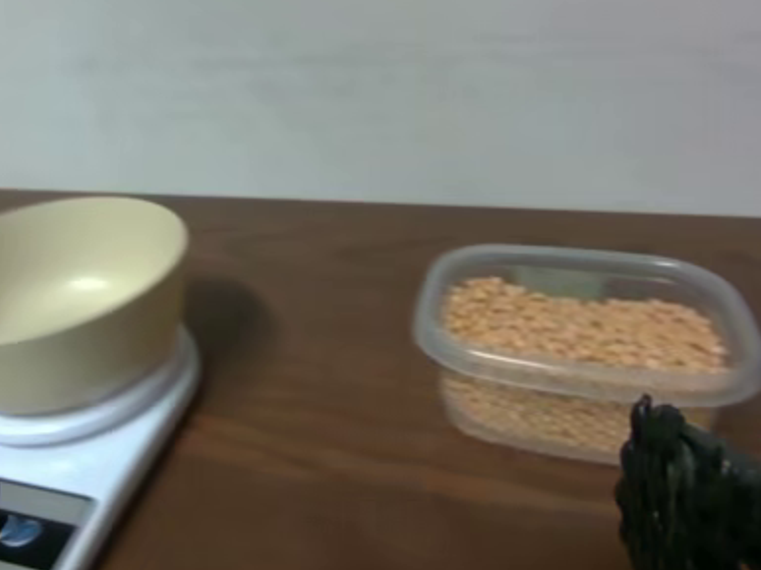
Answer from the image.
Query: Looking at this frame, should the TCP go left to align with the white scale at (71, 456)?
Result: yep
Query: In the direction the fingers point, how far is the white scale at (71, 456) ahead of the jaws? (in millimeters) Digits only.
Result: 188
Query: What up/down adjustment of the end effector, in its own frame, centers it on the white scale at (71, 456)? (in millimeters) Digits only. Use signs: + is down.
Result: 165
